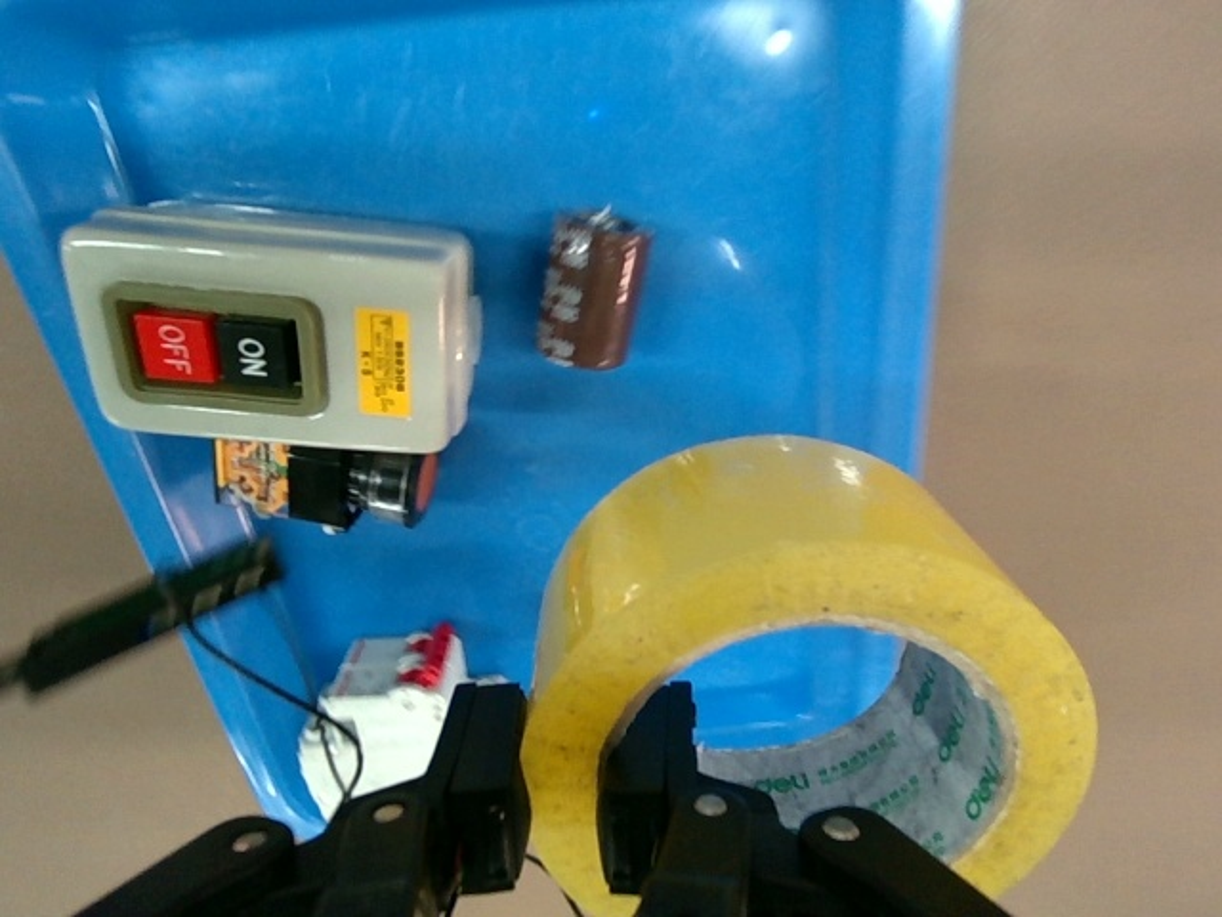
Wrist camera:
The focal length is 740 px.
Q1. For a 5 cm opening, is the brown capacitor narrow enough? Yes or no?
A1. yes

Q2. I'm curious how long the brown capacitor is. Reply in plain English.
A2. The longest measurement of the brown capacitor is around 4.8 cm.

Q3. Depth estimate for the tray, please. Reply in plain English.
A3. The tray appears at a camera distance of 21.7 cm.

